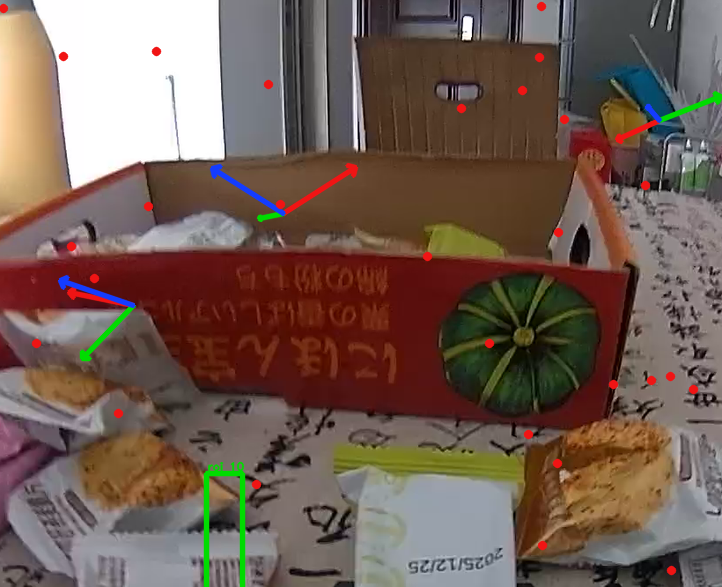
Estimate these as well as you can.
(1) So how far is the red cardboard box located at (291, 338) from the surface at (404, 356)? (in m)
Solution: 0.05 metres.
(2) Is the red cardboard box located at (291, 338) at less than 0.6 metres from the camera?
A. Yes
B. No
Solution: A
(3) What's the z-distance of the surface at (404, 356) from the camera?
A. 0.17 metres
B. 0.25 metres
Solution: B
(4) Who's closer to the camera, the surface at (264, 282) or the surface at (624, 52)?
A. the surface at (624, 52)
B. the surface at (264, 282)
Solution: B
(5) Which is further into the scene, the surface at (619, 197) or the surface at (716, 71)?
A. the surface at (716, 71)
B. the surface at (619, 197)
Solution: A
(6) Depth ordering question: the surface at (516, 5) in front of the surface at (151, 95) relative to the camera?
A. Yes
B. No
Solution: B
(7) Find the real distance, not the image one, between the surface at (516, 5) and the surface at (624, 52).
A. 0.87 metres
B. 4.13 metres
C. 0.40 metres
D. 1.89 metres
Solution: D
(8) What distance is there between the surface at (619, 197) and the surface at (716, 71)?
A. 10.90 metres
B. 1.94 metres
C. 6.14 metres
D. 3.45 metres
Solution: B
